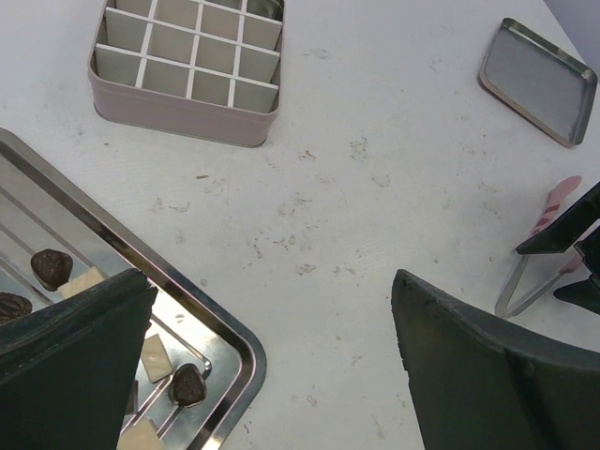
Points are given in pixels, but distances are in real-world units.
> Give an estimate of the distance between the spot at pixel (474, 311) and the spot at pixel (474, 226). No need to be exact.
Close to 433 mm.
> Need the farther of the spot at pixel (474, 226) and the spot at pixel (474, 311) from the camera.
The spot at pixel (474, 226) is farther.
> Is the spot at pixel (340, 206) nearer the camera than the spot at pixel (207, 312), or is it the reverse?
That would be the spot at pixel (207, 312).
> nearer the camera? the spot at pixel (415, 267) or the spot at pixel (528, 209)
the spot at pixel (415, 267)
